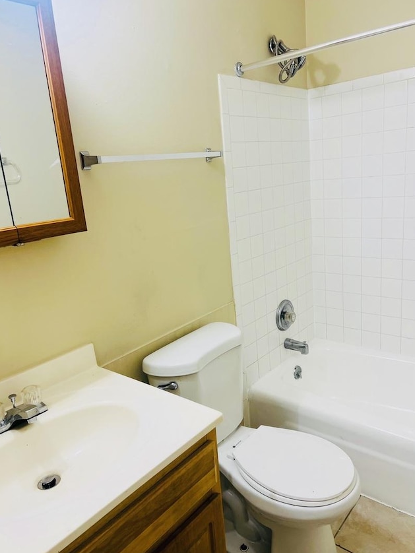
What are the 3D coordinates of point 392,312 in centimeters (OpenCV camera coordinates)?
(106, 21, 242)

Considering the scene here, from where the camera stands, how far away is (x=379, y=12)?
7.03 feet

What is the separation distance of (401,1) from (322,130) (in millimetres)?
687

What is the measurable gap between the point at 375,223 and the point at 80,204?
5.76ft

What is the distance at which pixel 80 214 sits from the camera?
1.21 m

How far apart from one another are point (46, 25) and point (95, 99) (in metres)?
0.26

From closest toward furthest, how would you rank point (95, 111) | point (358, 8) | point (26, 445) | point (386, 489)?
point (26, 445) → point (95, 111) → point (386, 489) → point (358, 8)

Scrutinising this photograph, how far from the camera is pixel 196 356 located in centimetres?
148

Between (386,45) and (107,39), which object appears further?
(386,45)

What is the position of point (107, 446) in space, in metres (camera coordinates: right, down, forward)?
(-0.27, 0.46, 1.14)

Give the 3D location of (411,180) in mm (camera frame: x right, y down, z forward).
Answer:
(1068, -503, 2210)

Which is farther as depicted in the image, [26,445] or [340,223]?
[340,223]

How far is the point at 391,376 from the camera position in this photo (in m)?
2.39

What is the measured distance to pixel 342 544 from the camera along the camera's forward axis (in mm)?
1716

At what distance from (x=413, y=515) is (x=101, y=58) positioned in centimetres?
216

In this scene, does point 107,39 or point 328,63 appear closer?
point 107,39

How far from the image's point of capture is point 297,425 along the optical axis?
79.3 inches

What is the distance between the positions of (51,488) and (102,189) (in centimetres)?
88

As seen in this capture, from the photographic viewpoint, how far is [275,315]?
2.31 m

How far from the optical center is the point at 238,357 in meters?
1.66

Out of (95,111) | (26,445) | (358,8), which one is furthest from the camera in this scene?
(358,8)

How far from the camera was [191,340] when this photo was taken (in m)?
1.60

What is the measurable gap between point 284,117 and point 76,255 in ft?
4.80
